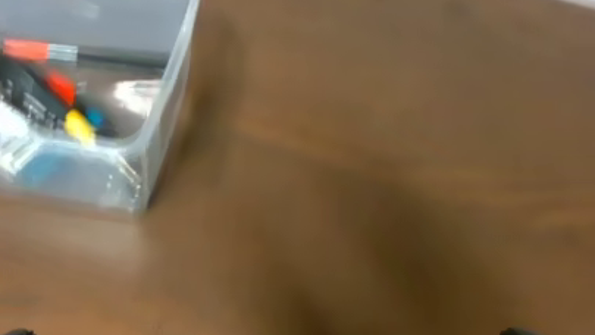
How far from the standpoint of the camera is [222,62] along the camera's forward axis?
0.46 m

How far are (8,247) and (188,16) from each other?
20.7cm

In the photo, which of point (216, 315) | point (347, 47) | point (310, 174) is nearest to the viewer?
point (216, 315)

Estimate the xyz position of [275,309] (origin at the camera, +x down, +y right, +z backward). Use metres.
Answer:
(0.099, -0.016, -0.327)

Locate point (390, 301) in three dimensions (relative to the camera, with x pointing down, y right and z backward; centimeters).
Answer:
(9.7, 6.6, -34.5)

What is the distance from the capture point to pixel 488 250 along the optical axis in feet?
1.26

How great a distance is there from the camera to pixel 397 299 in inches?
13.67

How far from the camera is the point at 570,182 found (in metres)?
0.44

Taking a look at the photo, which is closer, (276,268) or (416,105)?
(276,268)

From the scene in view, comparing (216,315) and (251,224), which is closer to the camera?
(216,315)

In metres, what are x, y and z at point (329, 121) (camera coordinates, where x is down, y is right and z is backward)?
(-0.041, 0.028, -0.435)

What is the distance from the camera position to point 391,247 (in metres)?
0.37

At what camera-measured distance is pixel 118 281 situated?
1.045ft

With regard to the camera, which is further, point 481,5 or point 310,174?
point 481,5

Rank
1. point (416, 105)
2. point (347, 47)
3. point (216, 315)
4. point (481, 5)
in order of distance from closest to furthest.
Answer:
point (216, 315)
point (416, 105)
point (347, 47)
point (481, 5)

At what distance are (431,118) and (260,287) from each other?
0.766 feet

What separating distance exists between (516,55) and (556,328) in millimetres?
296

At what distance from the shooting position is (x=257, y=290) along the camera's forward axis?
33.3cm

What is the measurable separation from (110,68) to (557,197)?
0.41 m

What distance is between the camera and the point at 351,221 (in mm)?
378

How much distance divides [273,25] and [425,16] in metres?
0.17

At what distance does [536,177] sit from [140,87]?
0.36m

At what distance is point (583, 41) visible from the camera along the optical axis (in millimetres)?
561
